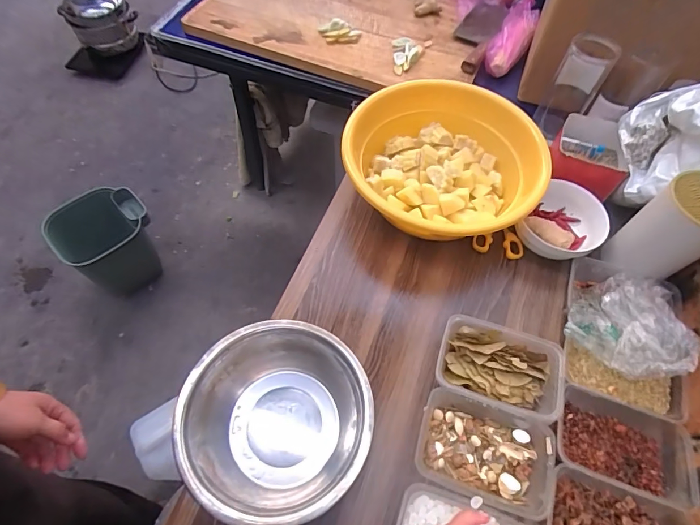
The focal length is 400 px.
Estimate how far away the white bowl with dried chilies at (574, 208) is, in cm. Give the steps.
Endpoints: (589, 191), (539, 255)
True size ≈ 14.4 cm
Size in the image = √((589 − 539)² + (255 − 191)²) = 81 px
Depth = focal length × true size ÷ size in the image = 400 × 14.4 ÷ 81 = 71.1 cm
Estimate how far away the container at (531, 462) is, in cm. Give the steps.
Endpoints: (419, 431), (551, 479)
True size ≈ 19.0 cm
Size in the image = √((551 − 419)² + (479 − 431)²) = 140 px
Depth = focal length × true size ÷ size in the image = 400 × 19.0 ÷ 140 = 54.3 cm
